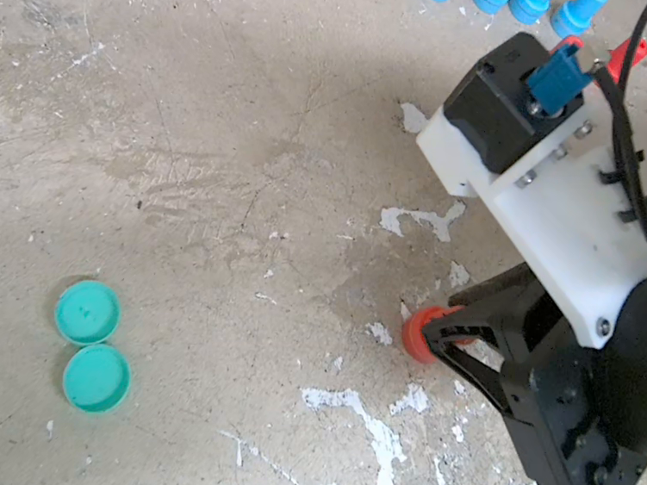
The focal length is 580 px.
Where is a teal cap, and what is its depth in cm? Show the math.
Location: (88, 318)
Edges: (62, 295), (114, 330)
Size in the image = sqrt((114 - 62)^2 + (330 - 295)^2) = 63 px
Physical size ≈ 2.6 cm
Distance from the camera = focal length * physical size / size in the image = 580 * 2.6 / 63 = 23.9 cm
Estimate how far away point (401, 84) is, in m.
0.375
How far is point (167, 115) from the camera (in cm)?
30.6
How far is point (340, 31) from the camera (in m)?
0.375
